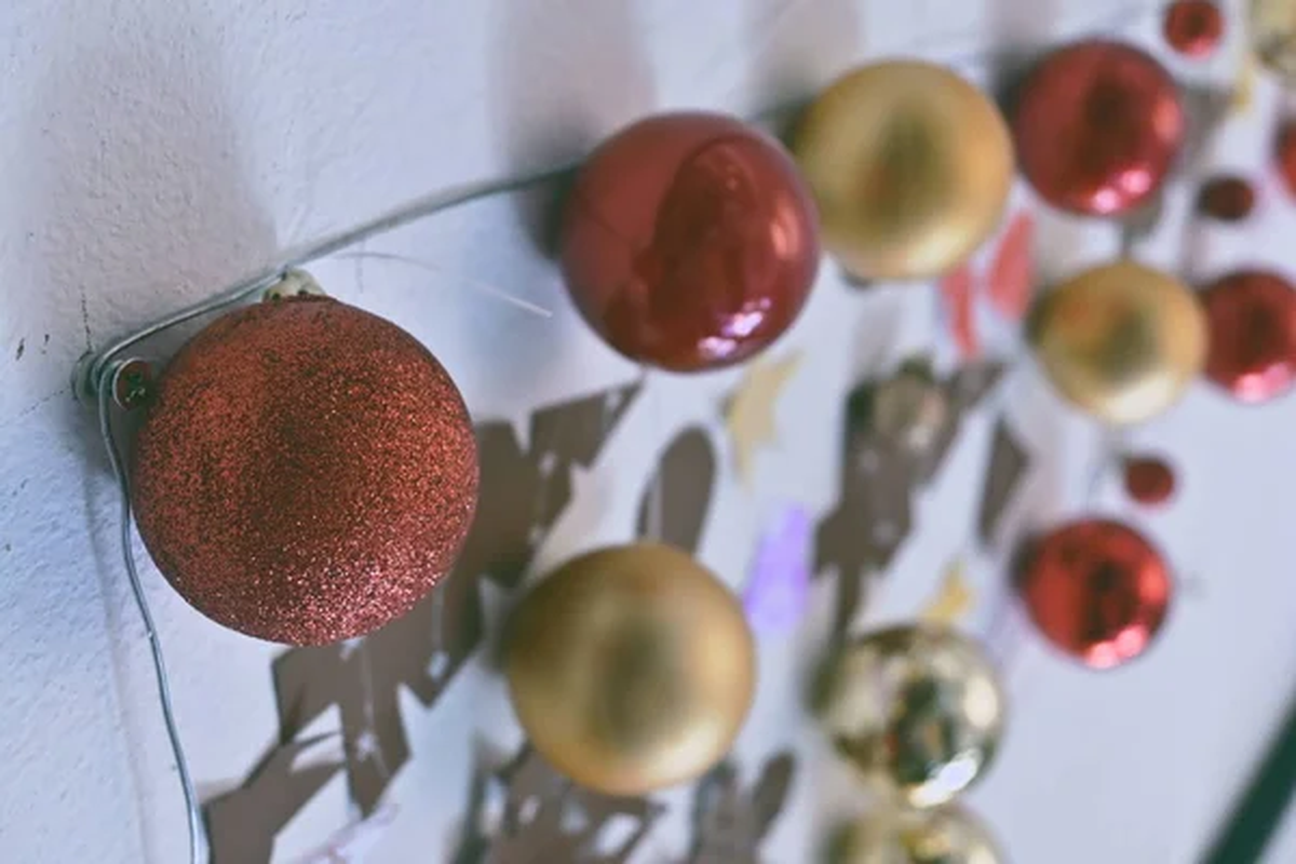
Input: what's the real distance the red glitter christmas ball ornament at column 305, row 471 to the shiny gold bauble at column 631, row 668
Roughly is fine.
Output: 125 millimeters
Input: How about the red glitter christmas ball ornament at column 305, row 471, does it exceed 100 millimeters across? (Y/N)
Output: N
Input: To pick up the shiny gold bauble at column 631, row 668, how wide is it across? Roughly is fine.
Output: 58 millimeters
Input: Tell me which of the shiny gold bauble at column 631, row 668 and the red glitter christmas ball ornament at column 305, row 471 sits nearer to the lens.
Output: the red glitter christmas ball ornament
